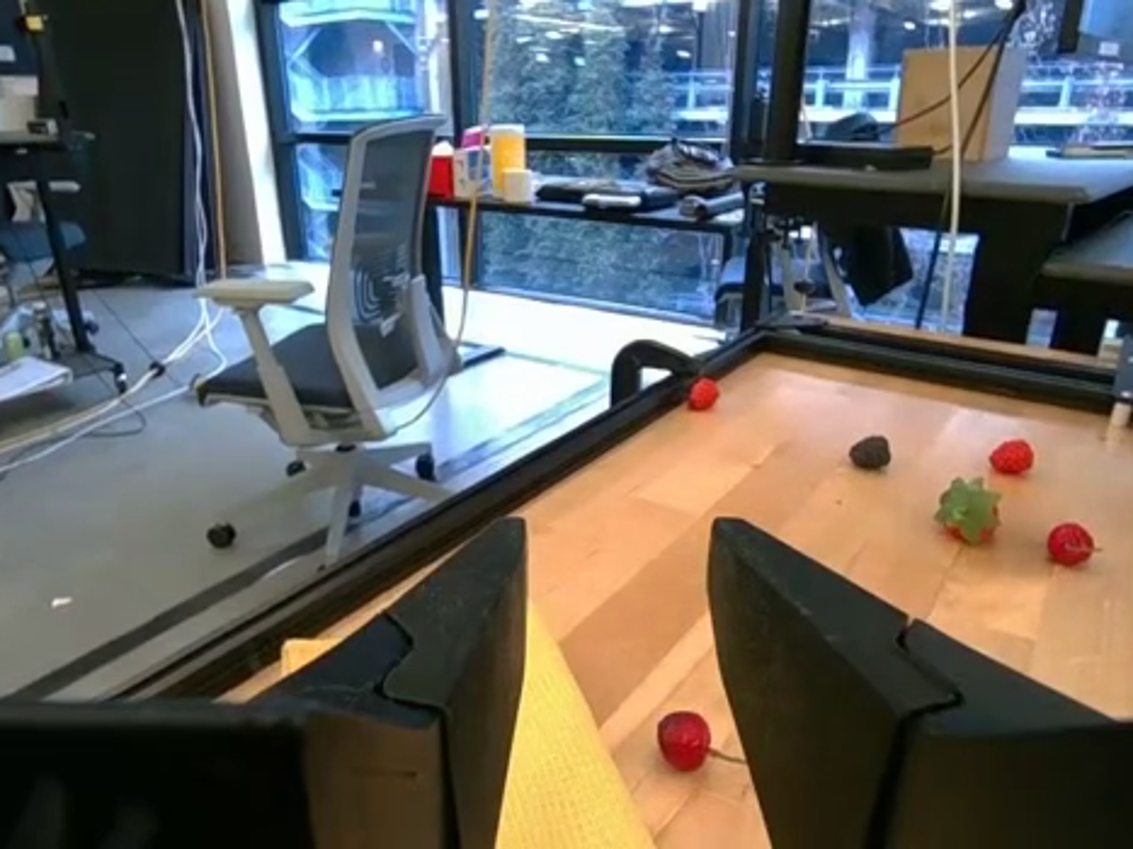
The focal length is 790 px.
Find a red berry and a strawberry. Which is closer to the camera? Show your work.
Red berry: pixel (682, 736), depth ~ 31.3 cm
Strawberry: pixel (969, 505), depth ~ 46.5 cm
Compare the depths: 31.3 < 46.5
Closer to the camera: red berry
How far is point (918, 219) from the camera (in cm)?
102.4
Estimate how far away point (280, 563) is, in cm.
199.9
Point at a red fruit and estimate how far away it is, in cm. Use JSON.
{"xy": [1012, 459], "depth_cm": 54.5}
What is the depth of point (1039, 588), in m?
0.428
